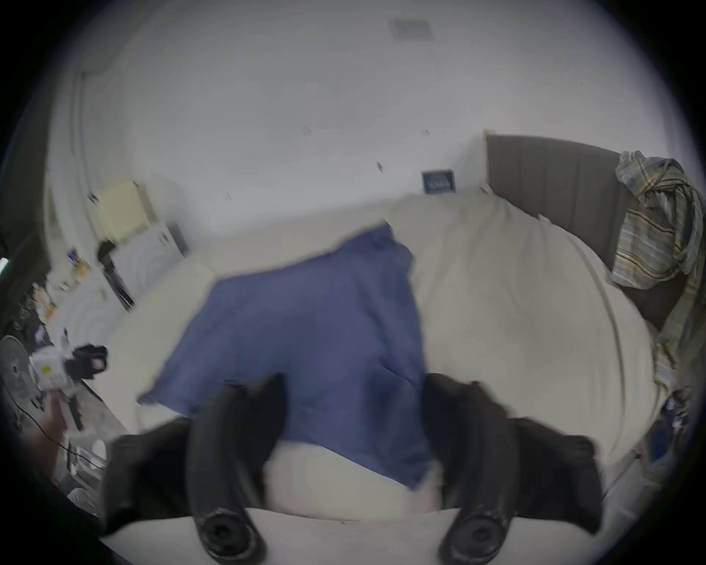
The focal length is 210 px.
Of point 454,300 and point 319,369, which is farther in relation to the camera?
point 454,300

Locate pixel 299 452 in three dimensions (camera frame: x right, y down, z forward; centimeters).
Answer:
(-7.2, 22.8, 21.4)

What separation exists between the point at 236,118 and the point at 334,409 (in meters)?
1.452

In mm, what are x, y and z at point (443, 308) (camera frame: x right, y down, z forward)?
(162, 45, 351)

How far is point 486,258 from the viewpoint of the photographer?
425 millimetres

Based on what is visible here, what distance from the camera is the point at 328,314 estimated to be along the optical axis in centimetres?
41.3

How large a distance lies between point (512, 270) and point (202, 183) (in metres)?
1.713

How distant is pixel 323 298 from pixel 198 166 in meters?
1.419

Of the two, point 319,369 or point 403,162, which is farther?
point 403,162

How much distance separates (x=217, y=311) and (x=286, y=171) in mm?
899

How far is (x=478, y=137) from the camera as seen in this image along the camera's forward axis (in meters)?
0.817

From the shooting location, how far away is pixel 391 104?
79.6cm

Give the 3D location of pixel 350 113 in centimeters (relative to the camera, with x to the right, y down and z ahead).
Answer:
(-1.0, -86.7, 84.6)

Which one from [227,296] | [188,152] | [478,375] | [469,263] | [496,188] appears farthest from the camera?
[188,152]

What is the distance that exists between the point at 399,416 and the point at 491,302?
25.6cm

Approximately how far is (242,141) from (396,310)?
129.0 centimetres

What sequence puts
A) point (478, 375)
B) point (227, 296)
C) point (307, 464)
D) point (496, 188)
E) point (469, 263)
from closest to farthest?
1. point (307, 464)
2. point (478, 375)
3. point (469, 263)
4. point (227, 296)
5. point (496, 188)

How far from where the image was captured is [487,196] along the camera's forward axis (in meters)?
0.787

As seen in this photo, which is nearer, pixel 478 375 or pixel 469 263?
pixel 478 375

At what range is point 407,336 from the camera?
0.319 meters

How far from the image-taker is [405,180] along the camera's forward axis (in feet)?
3.382

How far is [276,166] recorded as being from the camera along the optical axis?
103.5cm

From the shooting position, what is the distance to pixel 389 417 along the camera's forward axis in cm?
22.7
